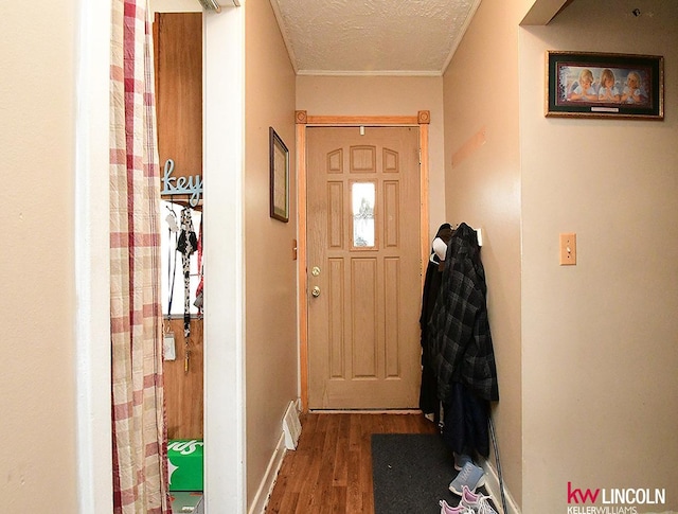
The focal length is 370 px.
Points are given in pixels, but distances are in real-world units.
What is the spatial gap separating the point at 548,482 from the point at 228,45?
7.21 ft

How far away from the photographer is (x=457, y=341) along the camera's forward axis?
1829 millimetres

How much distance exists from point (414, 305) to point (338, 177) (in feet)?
3.79

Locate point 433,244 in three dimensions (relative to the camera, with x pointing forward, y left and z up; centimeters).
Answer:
(243, -63, 8)

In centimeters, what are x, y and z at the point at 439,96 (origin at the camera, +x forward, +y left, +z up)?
(285, -78, 125)

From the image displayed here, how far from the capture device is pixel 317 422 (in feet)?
8.75

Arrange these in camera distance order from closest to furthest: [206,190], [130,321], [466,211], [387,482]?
[130,321] → [206,190] → [387,482] → [466,211]

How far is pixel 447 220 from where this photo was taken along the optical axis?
276cm

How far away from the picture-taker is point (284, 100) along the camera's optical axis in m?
2.39

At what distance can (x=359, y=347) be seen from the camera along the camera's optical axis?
2.84 m

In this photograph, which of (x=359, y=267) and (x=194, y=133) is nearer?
(x=194, y=133)

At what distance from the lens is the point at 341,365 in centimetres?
284

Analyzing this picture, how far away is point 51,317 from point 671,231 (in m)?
2.10

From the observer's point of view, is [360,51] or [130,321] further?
[360,51]

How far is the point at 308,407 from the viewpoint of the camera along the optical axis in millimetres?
2826

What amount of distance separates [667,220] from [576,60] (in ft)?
2.55

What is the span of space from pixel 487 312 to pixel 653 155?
97 cm

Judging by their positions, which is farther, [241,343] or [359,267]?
[359,267]

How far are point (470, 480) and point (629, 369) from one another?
904 millimetres

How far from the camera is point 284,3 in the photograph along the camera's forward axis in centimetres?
206

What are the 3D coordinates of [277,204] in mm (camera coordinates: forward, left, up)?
(2127, 360, 308)

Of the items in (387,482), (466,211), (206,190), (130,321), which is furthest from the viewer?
(466,211)

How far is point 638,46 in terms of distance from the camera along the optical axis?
5.12 feet
